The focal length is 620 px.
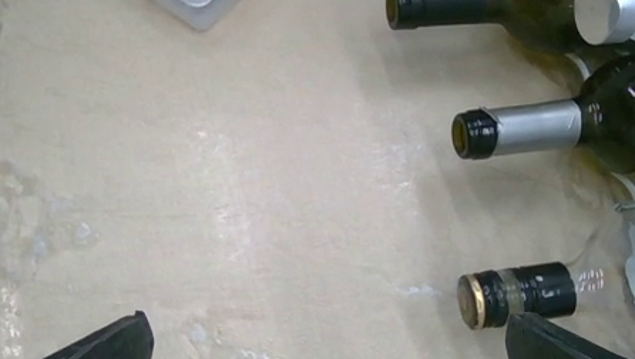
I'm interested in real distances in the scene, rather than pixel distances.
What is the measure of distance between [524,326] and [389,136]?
27.2 cm

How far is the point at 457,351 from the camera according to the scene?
0.346 metres

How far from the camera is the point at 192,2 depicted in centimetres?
38.7

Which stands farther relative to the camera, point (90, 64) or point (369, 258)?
point (90, 64)

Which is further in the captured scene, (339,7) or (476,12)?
(339,7)

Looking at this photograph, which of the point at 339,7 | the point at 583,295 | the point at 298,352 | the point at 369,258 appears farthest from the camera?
the point at 339,7

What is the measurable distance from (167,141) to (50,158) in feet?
0.225

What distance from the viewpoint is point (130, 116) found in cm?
38.8

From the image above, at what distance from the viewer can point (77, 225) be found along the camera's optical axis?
0.357m

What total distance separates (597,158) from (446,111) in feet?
0.325

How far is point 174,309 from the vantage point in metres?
0.342

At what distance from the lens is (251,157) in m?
0.384

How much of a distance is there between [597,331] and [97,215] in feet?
0.966

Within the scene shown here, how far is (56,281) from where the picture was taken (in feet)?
1.128

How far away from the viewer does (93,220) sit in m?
0.359

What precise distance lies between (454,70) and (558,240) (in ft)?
0.437

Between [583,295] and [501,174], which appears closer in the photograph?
[583,295]

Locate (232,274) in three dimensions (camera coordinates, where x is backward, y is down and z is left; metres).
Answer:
(-0.353, 0.054, 0.048)

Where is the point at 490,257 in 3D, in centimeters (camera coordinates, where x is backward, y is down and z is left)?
(-37.1, 4.7, -10.5)

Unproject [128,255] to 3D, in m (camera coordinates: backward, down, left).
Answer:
(-0.352, 0.043, 0.106)

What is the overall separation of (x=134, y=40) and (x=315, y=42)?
120mm

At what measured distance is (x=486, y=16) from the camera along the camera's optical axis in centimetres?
38.5

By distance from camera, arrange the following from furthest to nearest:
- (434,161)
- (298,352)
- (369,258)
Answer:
(434,161), (369,258), (298,352)
